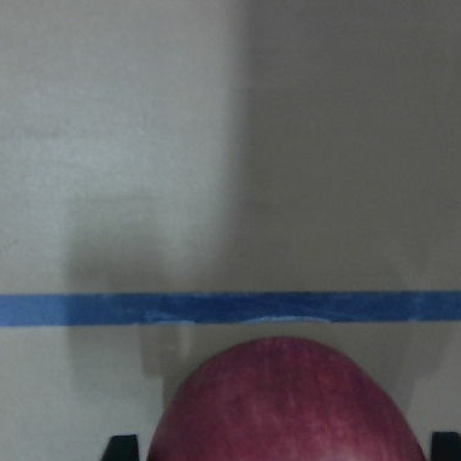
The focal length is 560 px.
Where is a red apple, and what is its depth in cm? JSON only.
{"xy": [279, 443], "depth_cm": 12.6}
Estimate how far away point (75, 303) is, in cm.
16.0
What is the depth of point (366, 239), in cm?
16.1
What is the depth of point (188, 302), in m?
0.163
